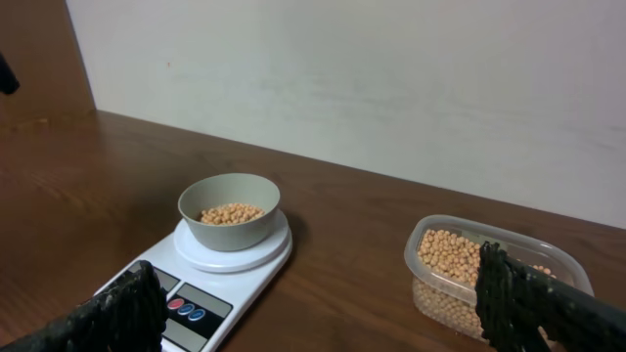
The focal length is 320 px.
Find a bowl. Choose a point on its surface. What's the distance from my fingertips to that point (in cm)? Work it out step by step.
Where the fingertips would meet: at (309, 290), depth ≈ 9.5 cm
Bowl: at (246, 189), depth ≈ 43.6 cm
Ahead = object depth − fingertip depth = 43.6 − 9.5 = 34.1 cm
Right of the fingertips ≈ -8.6 cm
Down from the fingertips ≈ -1.4 cm
Straight-line distance = √(ahead² + right² + down²) = √(34.1² + (-8.6)² + (-1.4)²) = 35.2 cm
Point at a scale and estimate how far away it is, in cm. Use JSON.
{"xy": [213, 282], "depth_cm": 34.4}
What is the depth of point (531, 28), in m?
0.452
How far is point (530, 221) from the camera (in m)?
0.504
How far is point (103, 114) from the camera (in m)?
0.941
